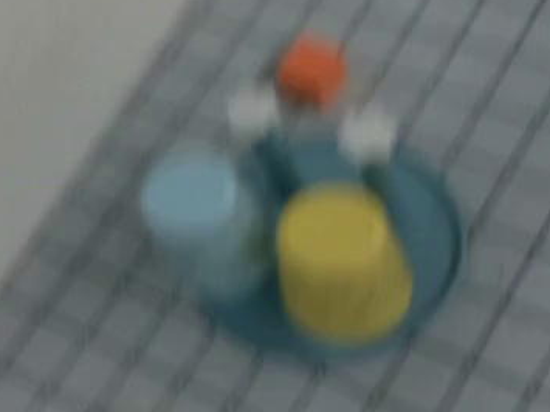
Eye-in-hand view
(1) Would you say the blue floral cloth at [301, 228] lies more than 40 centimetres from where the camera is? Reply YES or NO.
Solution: I don't see a blue floral cloth.
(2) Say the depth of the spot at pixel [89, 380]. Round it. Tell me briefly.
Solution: The spot at pixel [89, 380] lies at roughly 75 centimetres from the camera.
